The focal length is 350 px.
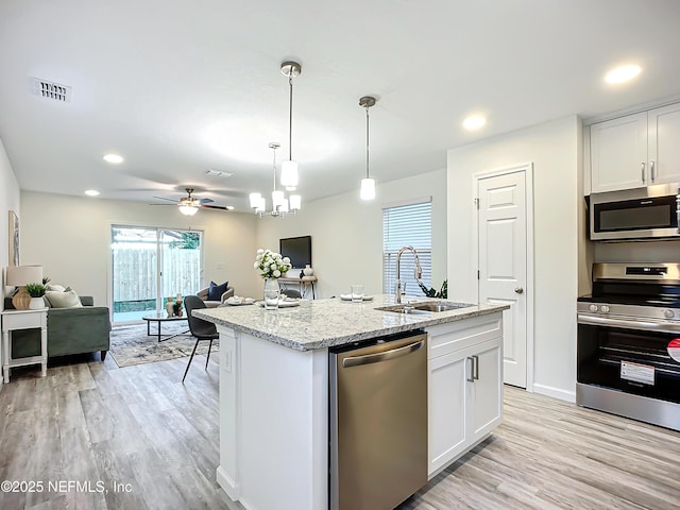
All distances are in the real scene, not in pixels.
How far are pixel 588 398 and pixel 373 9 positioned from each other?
3.30 meters

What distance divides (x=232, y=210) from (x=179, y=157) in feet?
14.1

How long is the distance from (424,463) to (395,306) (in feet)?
3.33

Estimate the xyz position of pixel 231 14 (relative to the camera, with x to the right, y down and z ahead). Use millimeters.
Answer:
(-555, -1226, 1794)

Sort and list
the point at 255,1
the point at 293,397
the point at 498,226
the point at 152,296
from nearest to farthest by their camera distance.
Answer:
1. the point at 293,397
2. the point at 255,1
3. the point at 498,226
4. the point at 152,296

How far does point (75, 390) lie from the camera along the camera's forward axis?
11.1ft

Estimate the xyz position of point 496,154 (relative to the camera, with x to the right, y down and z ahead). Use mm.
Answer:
(1593, -1021, 3578)

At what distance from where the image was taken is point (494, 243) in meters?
3.56

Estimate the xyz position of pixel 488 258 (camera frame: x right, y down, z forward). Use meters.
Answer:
(1.52, 0.04, 3.61)

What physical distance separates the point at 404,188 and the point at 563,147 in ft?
8.15

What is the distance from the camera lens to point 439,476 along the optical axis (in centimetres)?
203

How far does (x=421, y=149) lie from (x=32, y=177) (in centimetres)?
557

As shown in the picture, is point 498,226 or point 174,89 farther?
point 498,226

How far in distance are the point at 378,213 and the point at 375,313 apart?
3.80 meters

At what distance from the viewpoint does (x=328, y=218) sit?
6.76 meters

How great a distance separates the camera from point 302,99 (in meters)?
2.72

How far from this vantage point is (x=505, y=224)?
3.49 m

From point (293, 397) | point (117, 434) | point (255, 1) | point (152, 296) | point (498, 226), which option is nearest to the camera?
point (293, 397)

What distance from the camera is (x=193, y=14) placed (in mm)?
1792

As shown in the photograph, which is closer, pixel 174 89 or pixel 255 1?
pixel 255 1

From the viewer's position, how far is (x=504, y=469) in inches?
82.2

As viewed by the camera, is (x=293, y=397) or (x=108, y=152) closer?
(x=293, y=397)

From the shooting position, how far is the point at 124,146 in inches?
147
